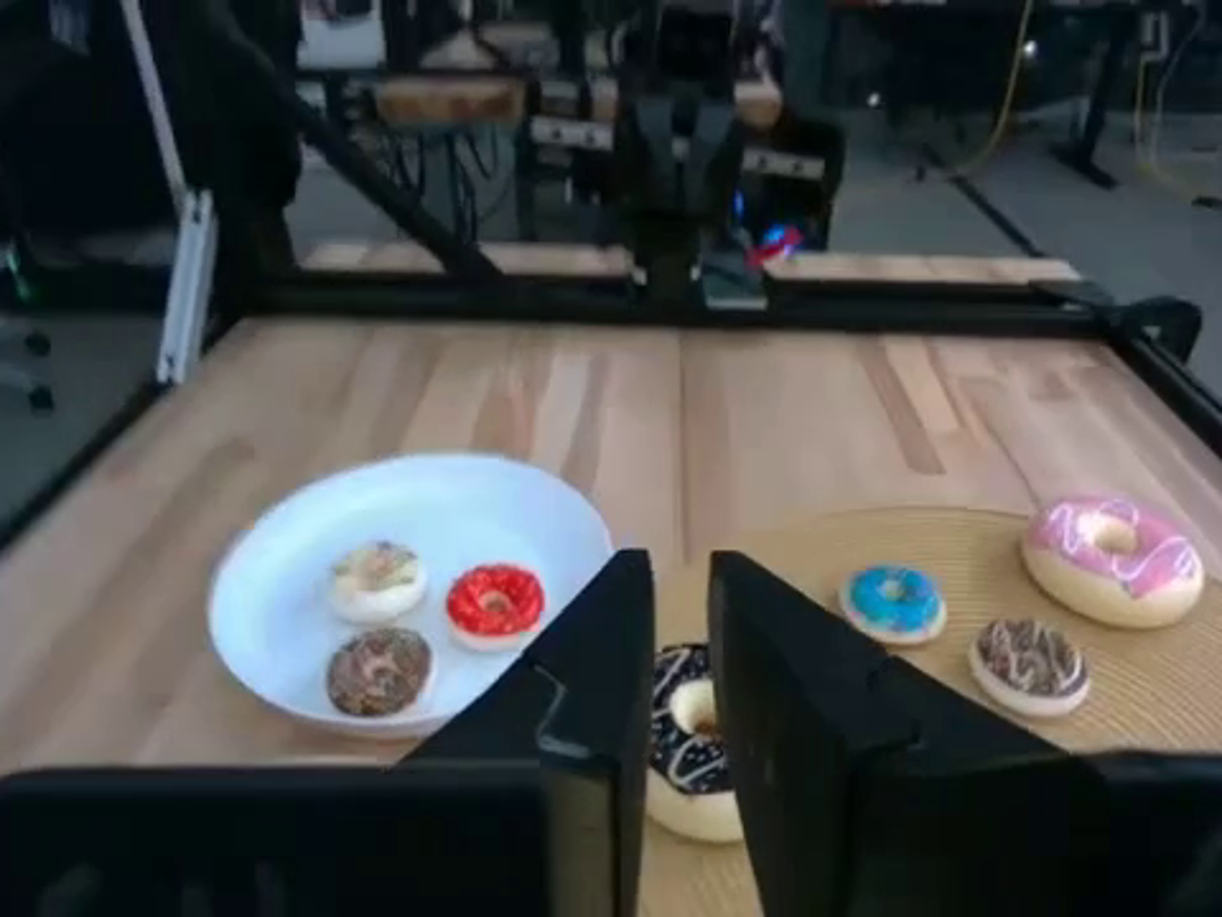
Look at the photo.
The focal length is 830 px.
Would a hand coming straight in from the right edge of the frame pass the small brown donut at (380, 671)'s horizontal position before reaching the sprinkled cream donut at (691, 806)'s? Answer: no
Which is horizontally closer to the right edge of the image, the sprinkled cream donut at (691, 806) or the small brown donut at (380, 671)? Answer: the sprinkled cream donut
